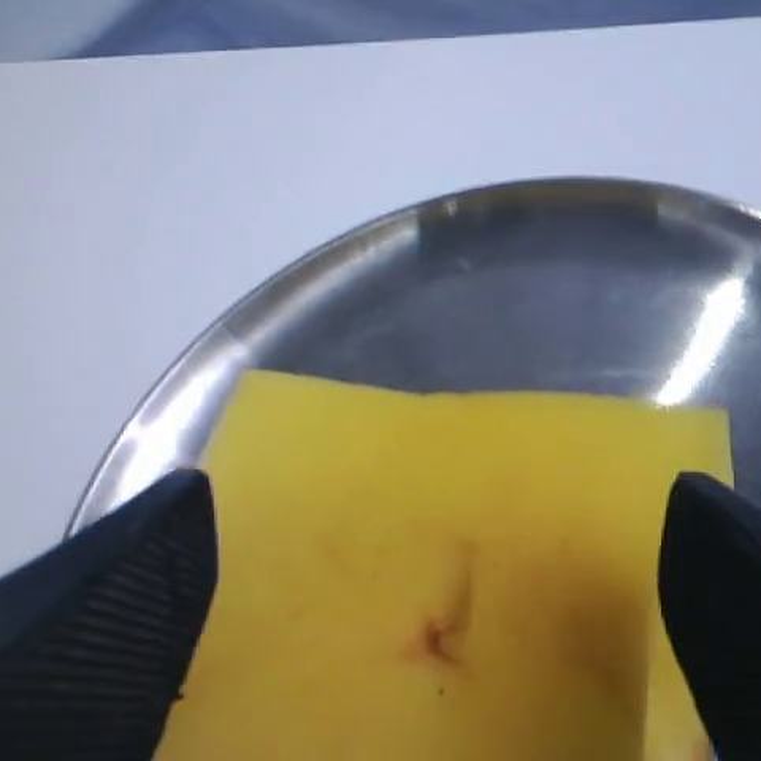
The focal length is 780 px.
To grasp the plate near x=588, y=302, the jaws have to slide right.
The sponge near x=462, y=460 lies roughly 5.6 centimetres from the fingertips.
To be level with the plate near x=588, y=302, the gripper must still advance 15.4 centimetres.
